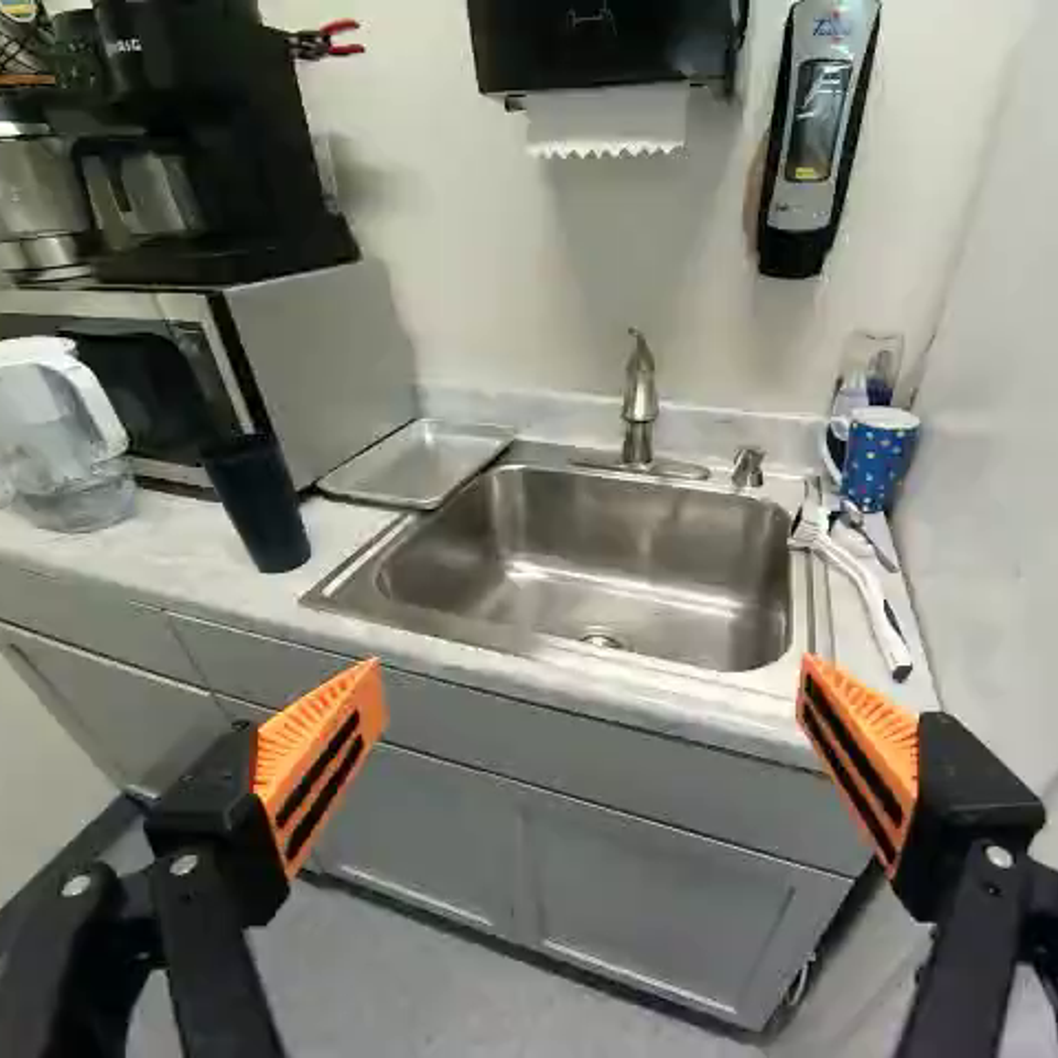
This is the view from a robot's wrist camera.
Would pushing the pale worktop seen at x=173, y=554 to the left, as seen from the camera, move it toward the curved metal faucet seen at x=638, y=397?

no

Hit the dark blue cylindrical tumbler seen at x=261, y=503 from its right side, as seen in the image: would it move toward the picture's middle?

no

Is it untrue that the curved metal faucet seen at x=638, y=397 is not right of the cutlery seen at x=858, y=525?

no

